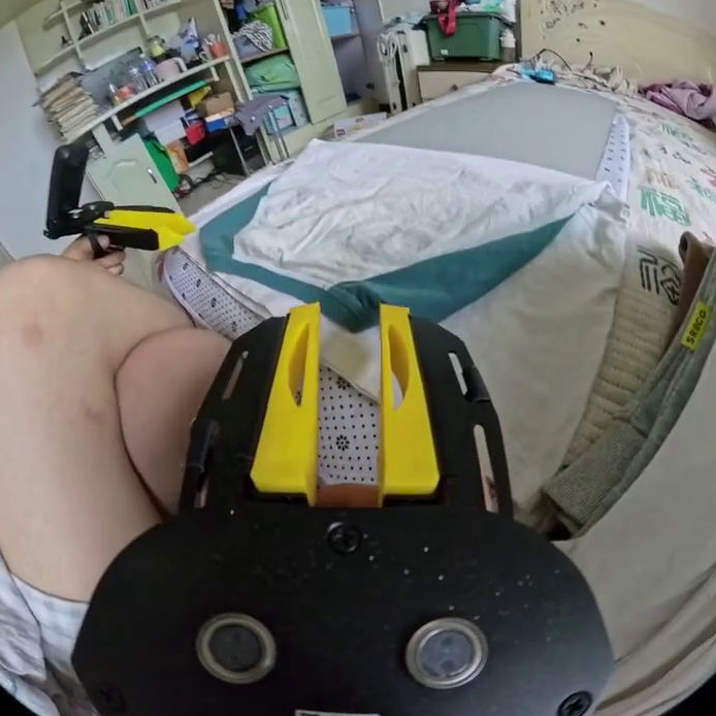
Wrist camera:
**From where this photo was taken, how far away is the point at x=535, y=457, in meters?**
About 0.15 m.

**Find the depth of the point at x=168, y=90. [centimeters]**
About 100 cm from the camera.

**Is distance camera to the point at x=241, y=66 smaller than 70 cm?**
Nope.

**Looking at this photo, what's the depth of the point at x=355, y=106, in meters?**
Maybe 1.88 m.

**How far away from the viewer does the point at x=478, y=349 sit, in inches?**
Estimated at 8 in.

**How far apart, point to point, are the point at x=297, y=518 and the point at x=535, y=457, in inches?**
Just about 6 in.

